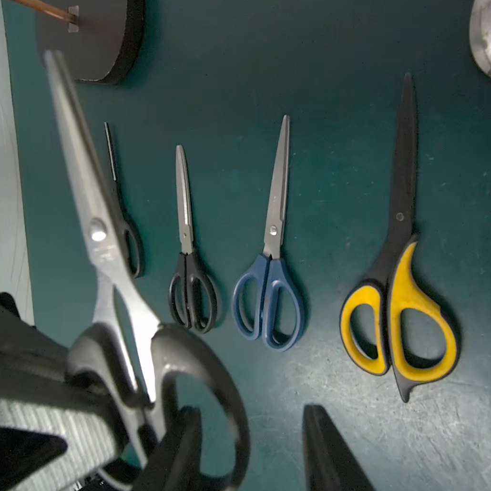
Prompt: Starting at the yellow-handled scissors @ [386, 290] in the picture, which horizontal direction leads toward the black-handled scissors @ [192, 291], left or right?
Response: Left.

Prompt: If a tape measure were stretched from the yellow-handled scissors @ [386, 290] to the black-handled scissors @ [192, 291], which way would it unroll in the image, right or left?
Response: Left.

